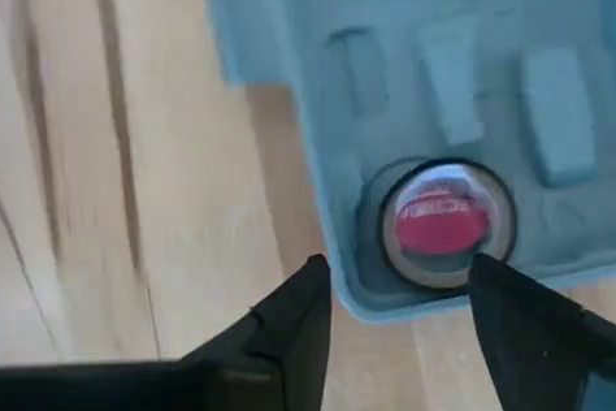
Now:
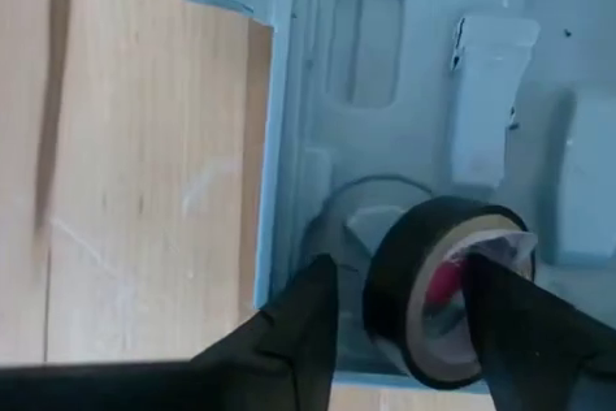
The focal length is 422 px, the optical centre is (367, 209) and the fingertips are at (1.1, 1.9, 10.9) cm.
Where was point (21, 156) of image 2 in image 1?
[116, 227]
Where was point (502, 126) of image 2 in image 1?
[469, 97]
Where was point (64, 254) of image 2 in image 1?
[158, 288]
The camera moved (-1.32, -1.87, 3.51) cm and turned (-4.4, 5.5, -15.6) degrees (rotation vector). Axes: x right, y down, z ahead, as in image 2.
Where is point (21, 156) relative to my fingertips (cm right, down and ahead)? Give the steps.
In image 1: (116, 227)
Lens distortion: small
Without the rotation = (116, 227) rotated by (4.4, -5.5, 15.6) degrees = (66, 116)
Parallax in x = 66 − 21 = 45 px
Pixels from centre = 66 − 367 = -301 px
Depth = (focal length × move right − pixels from centre × move ahead) / parallax = (422 × (-1.32) − (-301) × 3.51) / 45 = (-557.04 − (-1056.51)) / 45 = 499.47 / 45 = 11.1 cm
Right of the camera = (x − centre x) × depth / focal length = (21 − 367) × 11.1 / 422 = -9.1 cm
Down from the camera = (y − centre y) × depth / focal length = (156 − 209) × 11.1 / 422 = -1.4 cm
Offset = (right, down, depth) − fingertips = (-9.1, -1.4, 11.1) − (1.1, 1.9, 10.9) = (-10.2, -3.3, 0.2) cm
Between the fingers? no
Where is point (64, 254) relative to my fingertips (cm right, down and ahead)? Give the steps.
In image 1: (158, 288)
Lens distortion: small
Without the rotation = (158, 288) rotated by (4.4, -5.5, 15.6) degrees = (97, 191)
Parallax in y = 191 − 254 = -63 px
Pixels from centre = 191 − 209 = -18 px
Depth = (focal length × move down − pixels from centre × move ahead) / parallax = (422 × (-1.87) − (-18) × 3.51) / (-63) = (-789.14 − (-63.18)) / (-63) = -725.96 / (-63) = 11.5 cm
Right of the camera = (x − centre x) × depth / focal length = (64 − 367) × 11.5 / 422 = -8.3 cm
Down from the camera = (y − centre y) × depth / focal length = (254 − 209) × 11.5 / 422 = 1.2 cm
Offset = (right, down, depth) − fingertips = (-8.3, 1.2, 11.5) − (1.1, 1.9, 10.9) = (-9.4, -0.7, 0.6) cm
Between the fingers? no
